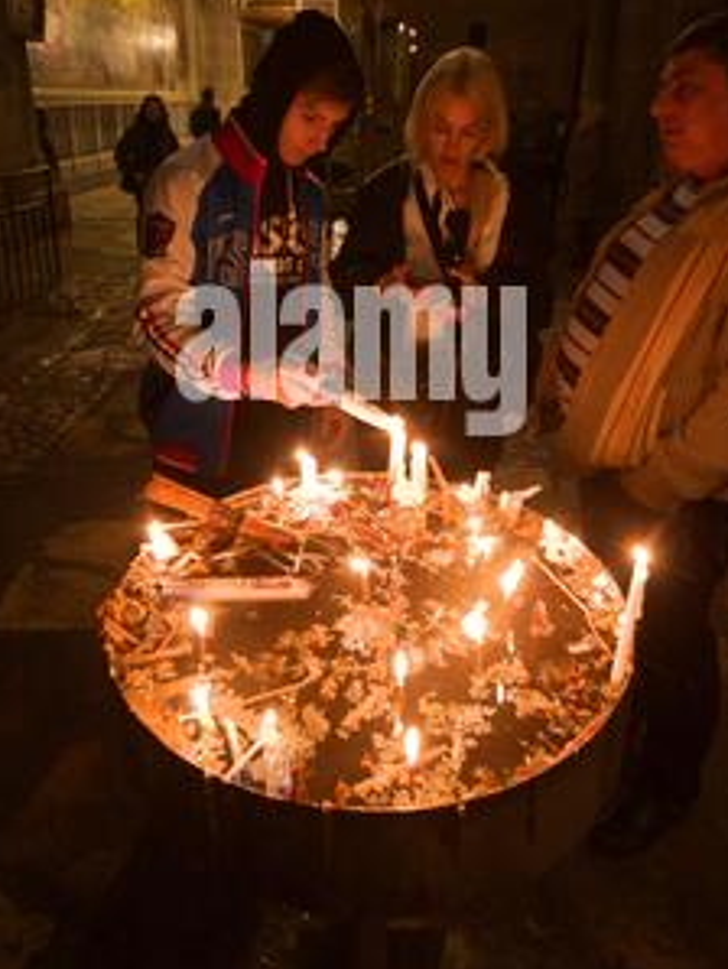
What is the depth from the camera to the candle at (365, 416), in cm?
259.7
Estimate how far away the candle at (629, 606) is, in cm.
179.0
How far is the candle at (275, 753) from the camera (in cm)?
156.2
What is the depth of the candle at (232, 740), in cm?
163.1
